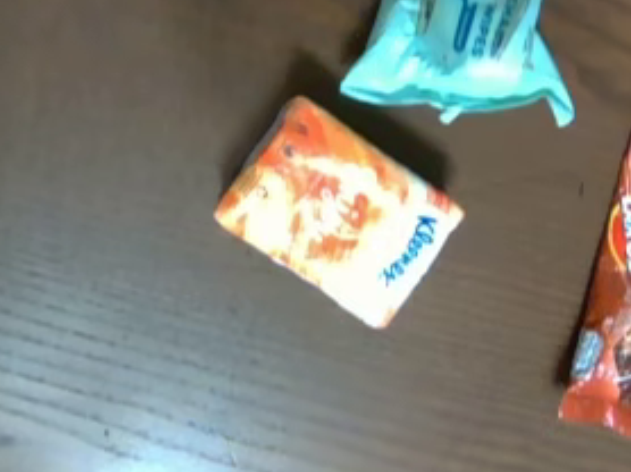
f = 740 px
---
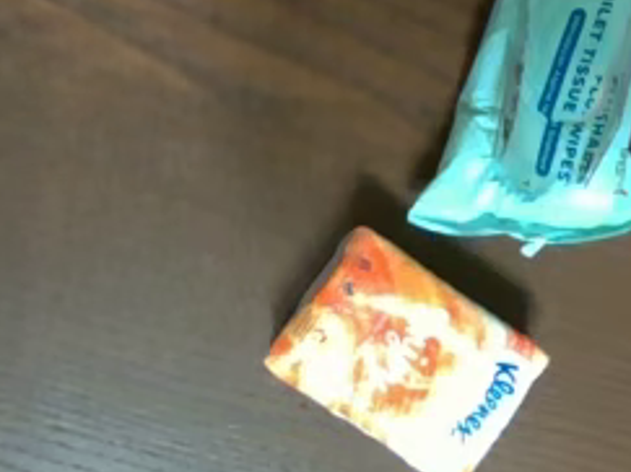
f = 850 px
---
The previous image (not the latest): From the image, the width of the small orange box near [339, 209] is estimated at 5.2 centimeters.
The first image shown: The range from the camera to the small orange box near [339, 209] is 25.6 centimeters.
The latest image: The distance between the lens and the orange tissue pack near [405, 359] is 25.7 centimeters.
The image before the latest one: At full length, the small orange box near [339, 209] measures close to 7.3 centimeters.
